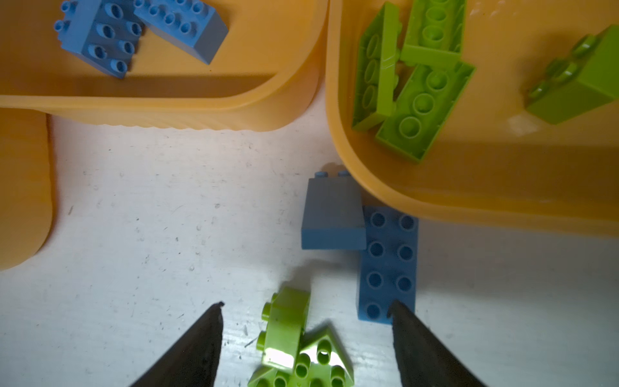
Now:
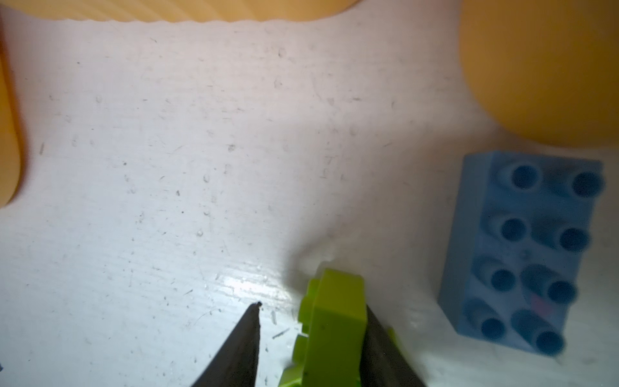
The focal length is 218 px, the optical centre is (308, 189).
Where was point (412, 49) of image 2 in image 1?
[327, 146]
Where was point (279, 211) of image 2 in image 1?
[249, 248]
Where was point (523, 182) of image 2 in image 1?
[378, 222]
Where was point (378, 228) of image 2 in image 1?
[315, 256]
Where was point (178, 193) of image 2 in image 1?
[177, 239]
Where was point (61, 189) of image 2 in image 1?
[82, 240]
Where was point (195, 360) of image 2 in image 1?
hidden
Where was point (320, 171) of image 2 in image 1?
[276, 219]
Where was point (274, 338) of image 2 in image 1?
[245, 346]
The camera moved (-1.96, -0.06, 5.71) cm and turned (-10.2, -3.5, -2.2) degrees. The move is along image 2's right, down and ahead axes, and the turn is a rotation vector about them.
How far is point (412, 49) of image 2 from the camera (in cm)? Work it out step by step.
Same point in image 1: (327, 146)
Lens distortion: small, but non-square pixels can throw off triangulation
Depth ≈ 9.3 cm
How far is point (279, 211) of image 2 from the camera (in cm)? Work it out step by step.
Same point in image 1: (249, 248)
Lens distortion: small
Corrected for the turn = (249, 248) rotated by (10.2, 3.5, 2.2) degrees = (263, 205)
Parallax in x = 263 - 279 = -16 px
Pixels from centre = 263 - 308 = -45 px
Depth = (focal length × move right - pixels from centre × move ahead) / parallax = (218 × (-1.96) - (-45) × 5.71) / (-16) = (-427.28 - (-256.95)) / (-16) = -170.33 / (-16) = 10.6 cm
